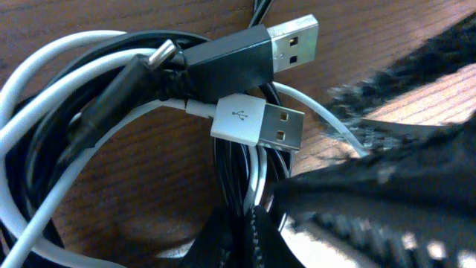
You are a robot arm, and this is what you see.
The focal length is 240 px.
What's the span of the USB plug located at 253,123 along its longest direction?
a: 12 centimeters b: 24 centimeters c: 6 centimeters d: 3 centimeters
d: 3 centimeters
Does the USB plug located at 253,123 have a width larger than 3 centimeters?
a: Yes b: No
b: No
Camera distance of the USB plug located at 253,123?
a: 7 centimeters b: 15 centimeters
a: 7 centimeters
